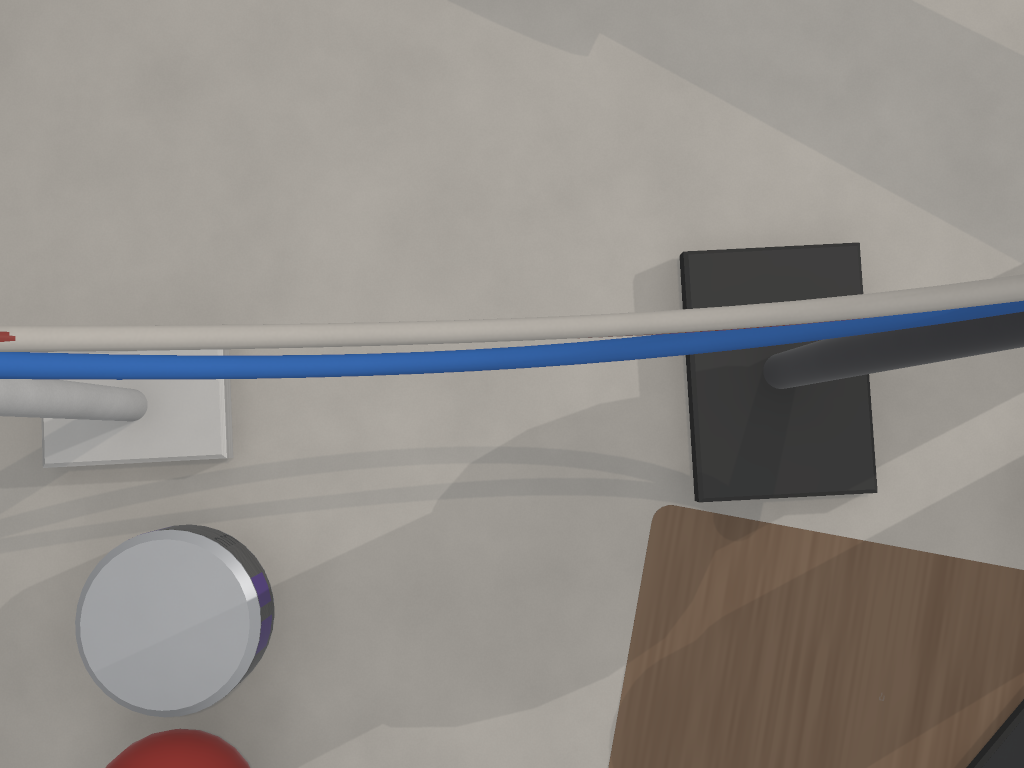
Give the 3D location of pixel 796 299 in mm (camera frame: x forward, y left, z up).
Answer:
(477, -138, 41)

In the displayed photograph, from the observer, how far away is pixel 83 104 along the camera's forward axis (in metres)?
0.496

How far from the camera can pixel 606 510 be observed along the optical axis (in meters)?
0.486

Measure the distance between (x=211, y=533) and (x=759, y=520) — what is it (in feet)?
0.869

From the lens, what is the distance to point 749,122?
49.6 centimetres

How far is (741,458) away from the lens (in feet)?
1.550

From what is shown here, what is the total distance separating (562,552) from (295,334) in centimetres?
29.5

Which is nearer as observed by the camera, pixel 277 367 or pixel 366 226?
pixel 277 367

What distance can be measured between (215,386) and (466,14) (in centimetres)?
22.4

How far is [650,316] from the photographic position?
226 mm

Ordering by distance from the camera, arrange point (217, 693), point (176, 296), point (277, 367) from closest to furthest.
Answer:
point (277, 367)
point (217, 693)
point (176, 296)

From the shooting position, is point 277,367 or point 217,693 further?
point 217,693

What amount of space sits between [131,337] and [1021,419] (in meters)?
0.438

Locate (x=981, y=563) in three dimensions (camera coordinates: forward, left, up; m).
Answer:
(0.485, -0.231, -0.088)

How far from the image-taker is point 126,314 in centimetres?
49.0

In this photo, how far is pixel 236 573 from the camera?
45.0cm

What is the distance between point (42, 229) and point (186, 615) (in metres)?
0.207

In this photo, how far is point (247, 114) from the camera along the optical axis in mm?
496

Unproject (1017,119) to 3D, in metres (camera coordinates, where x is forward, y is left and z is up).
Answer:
(0.497, -0.255, 0.133)

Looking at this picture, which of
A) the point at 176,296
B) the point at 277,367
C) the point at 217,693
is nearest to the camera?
the point at 277,367

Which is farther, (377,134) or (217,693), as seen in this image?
(377,134)

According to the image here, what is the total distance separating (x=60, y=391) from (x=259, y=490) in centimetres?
12.6

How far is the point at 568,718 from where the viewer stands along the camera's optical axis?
0.480 meters
